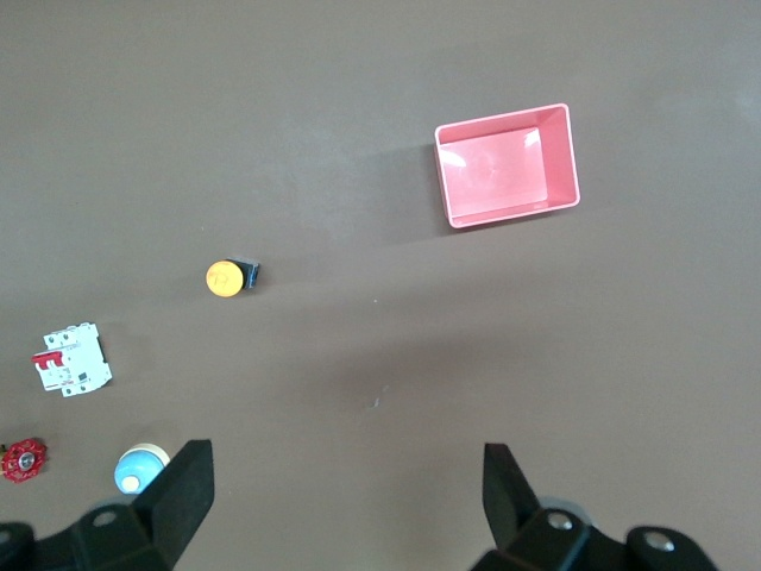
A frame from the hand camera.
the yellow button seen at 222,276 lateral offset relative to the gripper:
15.8 centimeters left
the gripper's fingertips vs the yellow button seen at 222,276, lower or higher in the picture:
lower
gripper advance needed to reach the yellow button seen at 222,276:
33.7 centimeters
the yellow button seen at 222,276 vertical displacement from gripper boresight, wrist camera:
3.3 centimeters up
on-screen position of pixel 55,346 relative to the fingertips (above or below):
above
